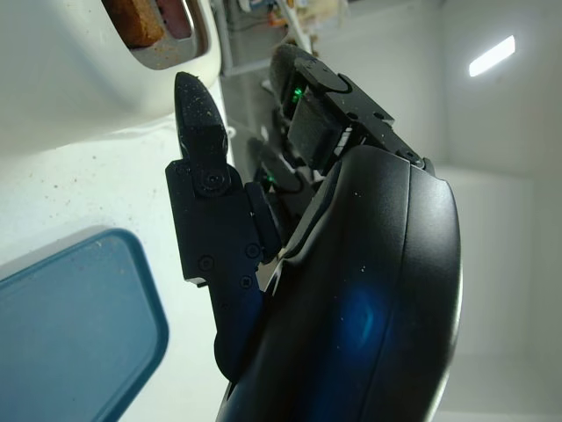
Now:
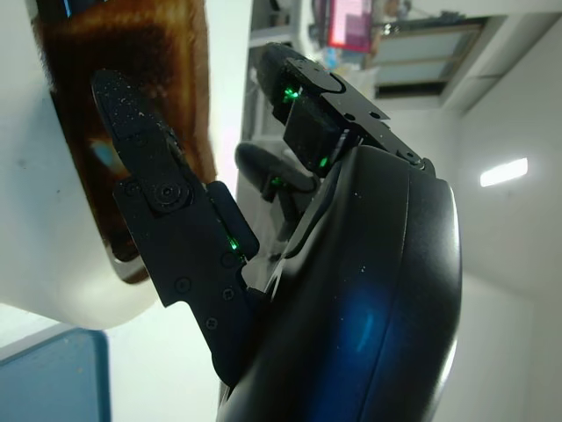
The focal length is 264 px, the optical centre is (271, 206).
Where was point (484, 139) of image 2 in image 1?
[469, 23]
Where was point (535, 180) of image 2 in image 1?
[525, 58]
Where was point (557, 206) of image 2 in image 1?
[547, 80]
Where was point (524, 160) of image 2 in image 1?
[511, 38]
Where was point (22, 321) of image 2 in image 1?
[47, 224]
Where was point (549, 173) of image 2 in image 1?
[537, 47]
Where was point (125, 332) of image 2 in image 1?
[154, 239]
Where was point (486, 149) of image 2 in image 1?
[471, 35]
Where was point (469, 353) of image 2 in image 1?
[470, 240]
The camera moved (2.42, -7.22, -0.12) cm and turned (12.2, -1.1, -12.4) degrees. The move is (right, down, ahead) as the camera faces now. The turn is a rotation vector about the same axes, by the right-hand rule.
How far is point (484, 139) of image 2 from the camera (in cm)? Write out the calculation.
Same point in image 1: (469, 23)
Lens distortion: small
With the camera's turn undone = (469, 23) rotated by (-12.2, 1.1, 12.4) degrees = (484, 135)
Shift in y = 135 − 139 = -4 px, too small to triangulate
Estimated depth ≈ 323.9 cm
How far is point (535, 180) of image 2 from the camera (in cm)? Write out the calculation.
Same point in image 1: (525, 58)
Lens distortion: too large to triangulate
Estimated depth ≈ 254.4 cm
